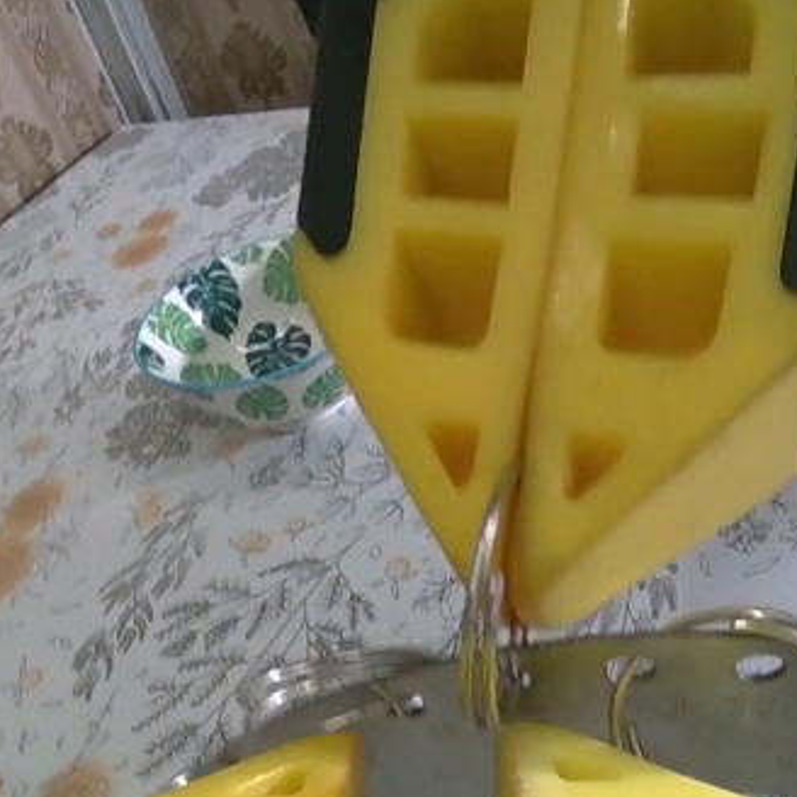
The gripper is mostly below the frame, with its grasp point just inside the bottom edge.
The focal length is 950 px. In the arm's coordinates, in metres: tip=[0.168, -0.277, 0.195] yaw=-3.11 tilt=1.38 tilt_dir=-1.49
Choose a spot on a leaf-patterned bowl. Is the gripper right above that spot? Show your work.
Leaf-patterned bowl: at (227, 338)
Where the gripper would land: below the image
Gap right in the image ≈ -0.136 m
Gap up in the image ≈ 0.350 m
Image right, in the arm's axes = (cos(yaw), sin(yaw)) = (cos(-3.11), sin(-3.11)) = (-1.000, -0.032)
Image up, in the arm's axes = (-sin(yaw), cos(yaw)) = (0.032, -1.000)
Move = gap right × image right + gap up × image up = -0.136 × (-1.000, -0.032) + 0.350 × (0.032, -1.000) = (0.147, -0.346) m
New position = tip + move = (0.168, -0.277) + (0.147, -0.346) = (0.315, -0.623) m
Distance to move = √(0.147² + (-0.346)²) = 0.376 m
Lined up (within 0.02 m)? 0.376 ≥ 0.02, so no
